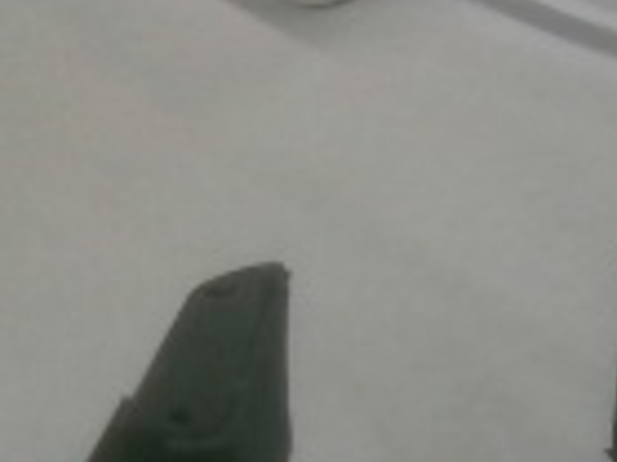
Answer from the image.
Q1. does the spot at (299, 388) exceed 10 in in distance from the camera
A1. nope

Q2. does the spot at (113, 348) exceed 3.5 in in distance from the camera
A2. yep

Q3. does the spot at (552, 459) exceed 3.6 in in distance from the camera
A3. yep

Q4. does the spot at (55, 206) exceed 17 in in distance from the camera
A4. nope

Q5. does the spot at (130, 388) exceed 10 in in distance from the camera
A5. nope

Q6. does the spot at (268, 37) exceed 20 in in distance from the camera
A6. nope

